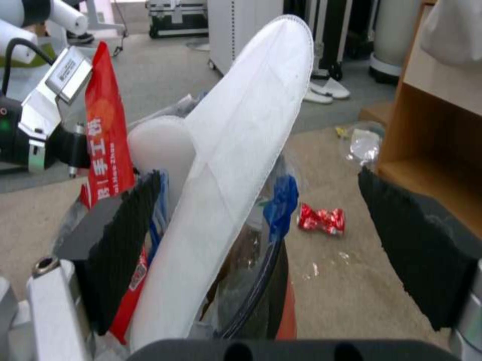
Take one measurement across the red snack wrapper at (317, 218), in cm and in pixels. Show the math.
Physical span ≈ 12.5 cm
Opposite edges: (298, 216), (344, 222)
Span in pixels = √((344 - 298)² + (222 - 216)²) = 46 px
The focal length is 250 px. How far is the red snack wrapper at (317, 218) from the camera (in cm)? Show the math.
Depth = focal length · physical span / span in pixels = 250 · 12.5 / 46 = 67.9 cm
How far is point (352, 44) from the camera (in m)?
1.903
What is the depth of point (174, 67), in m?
1.828
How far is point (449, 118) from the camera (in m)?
0.813
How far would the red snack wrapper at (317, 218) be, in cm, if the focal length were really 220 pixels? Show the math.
Depth = focal length · physical span / span in pixels = 220 · 12.5 / 46 = 59.8 cm
